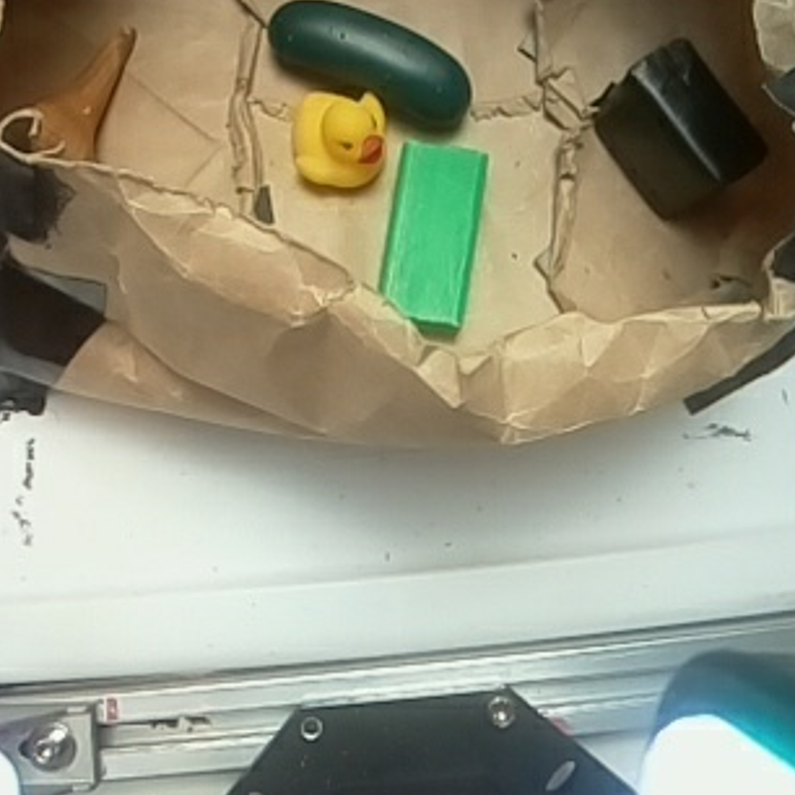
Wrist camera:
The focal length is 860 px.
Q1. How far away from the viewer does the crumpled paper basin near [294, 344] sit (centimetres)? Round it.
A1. The crumpled paper basin near [294, 344] sits about 19 centimetres away.

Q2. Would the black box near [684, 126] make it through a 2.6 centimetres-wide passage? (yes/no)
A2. no

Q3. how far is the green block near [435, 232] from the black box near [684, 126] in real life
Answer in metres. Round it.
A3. I'd say 0.08 metres.

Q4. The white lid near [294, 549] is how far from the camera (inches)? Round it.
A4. The depth is 11 inches.

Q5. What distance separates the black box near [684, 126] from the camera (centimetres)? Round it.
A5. 25 centimetres or so.

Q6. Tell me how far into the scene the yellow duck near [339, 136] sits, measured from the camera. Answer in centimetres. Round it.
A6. Around 28 centimetres.

